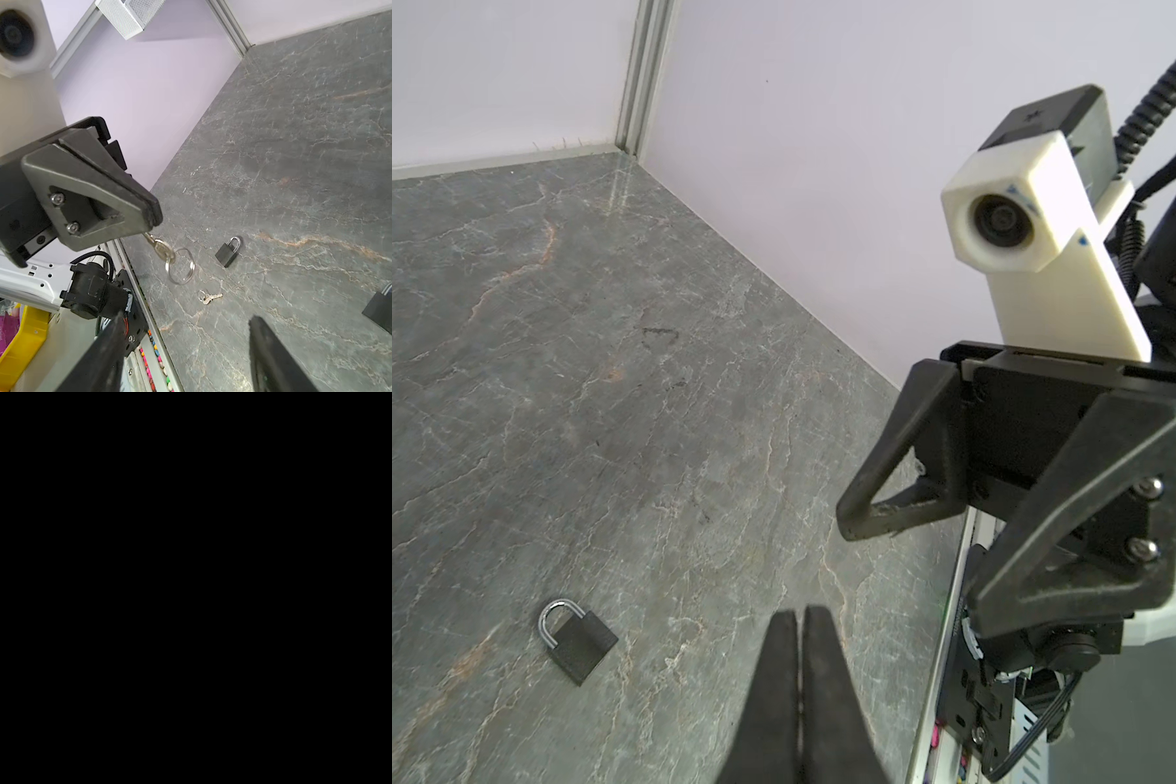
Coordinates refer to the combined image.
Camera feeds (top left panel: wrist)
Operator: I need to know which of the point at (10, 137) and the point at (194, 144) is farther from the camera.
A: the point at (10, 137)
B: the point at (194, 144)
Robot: B
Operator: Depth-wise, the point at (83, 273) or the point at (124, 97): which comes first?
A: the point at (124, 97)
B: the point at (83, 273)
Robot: B
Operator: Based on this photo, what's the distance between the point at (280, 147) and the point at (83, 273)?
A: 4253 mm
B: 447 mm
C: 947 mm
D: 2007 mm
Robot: B
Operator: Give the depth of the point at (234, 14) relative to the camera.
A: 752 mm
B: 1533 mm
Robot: A
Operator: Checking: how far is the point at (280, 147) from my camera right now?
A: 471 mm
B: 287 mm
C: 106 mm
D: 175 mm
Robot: A
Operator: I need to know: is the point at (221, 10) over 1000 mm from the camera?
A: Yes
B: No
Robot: B
